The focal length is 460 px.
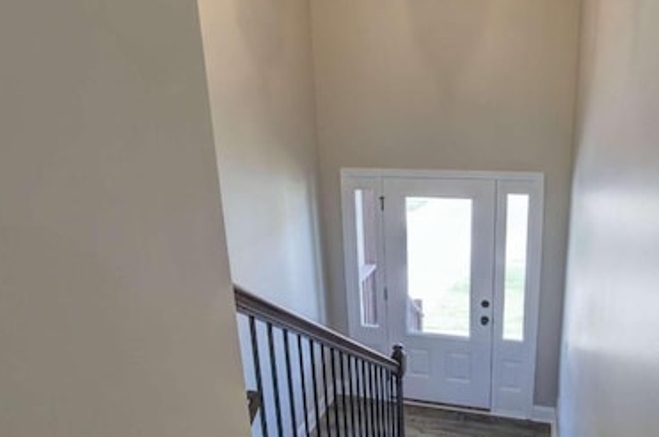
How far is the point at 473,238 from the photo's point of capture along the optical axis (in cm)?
384

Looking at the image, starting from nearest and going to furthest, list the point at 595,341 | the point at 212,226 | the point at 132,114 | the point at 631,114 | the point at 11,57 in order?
the point at 11,57, the point at 132,114, the point at 212,226, the point at 631,114, the point at 595,341

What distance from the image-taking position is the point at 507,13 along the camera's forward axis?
10.8 feet

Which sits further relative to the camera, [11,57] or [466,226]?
[466,226]

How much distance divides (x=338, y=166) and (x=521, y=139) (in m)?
1.60

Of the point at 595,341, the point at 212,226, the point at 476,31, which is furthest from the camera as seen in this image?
the point at 476,31

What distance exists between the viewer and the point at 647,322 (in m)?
1.15

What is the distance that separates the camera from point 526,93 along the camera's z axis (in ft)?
11.0

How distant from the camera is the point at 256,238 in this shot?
330 centimetres

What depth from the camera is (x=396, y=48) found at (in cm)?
368

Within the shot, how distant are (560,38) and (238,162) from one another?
97.5 inches

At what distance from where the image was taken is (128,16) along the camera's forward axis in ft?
3.11

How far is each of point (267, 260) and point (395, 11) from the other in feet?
7.13

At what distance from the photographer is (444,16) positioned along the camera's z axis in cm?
346

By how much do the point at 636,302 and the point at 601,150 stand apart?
3.28 ft

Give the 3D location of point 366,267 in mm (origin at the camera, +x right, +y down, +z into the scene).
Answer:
(399, 471, 4359)

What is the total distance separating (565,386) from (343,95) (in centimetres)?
292

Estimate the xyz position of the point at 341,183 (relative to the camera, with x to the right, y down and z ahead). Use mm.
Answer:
(158, -310, 4185)

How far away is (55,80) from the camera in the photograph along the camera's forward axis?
830 millimetres

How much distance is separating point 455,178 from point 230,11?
2.06 meters

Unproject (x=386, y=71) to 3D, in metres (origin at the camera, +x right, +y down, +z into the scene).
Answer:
(0.51, -1.21, 3.76)

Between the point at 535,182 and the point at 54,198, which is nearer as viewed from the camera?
the point at 54,198

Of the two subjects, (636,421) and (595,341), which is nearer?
(636,421)
